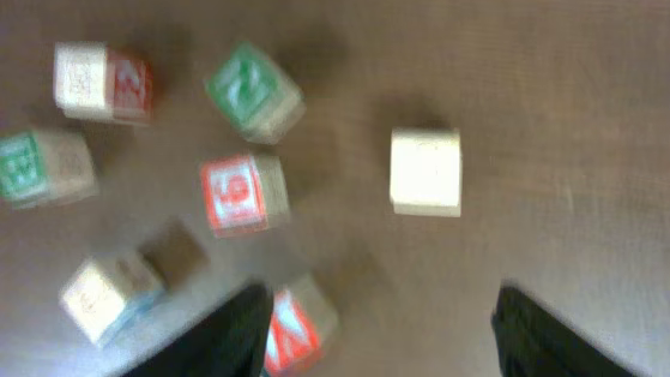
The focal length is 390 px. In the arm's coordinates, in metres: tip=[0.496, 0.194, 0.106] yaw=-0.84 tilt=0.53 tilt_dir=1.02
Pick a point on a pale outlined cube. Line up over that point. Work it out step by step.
Pale outlined cube: pixel (424, 180)
Where the gripper would land: (415, 242)
Gap right in the image ≈ 0.007 m
Gap up in the image ≈ 0.032 m
Image right, in the arm's axes = (cos(yaw), sin(yaw)) = (cos(-0.84), sin(-0.84)) = (0.667, -0.745)
Image up, in the arm's axes = (-sin(yaw), cos(yaw)) = (0.745, 0.667)
Move = gap right * image right + gap up * image up = 0.007 * (0.667, -0.745) + 0.032 * (0.745, 0.667) = (0.029, 0.016) m
New position = tip + move = (0.496, 0.194) + (0.029, 0.016) = (0.525, 0.210) m
Distance to move = sqrt(0.029^2 + 0.016^2) = 0.033 m
Lined up to begin with (within 0.02 m)? 0.033 >= 0.02, so no
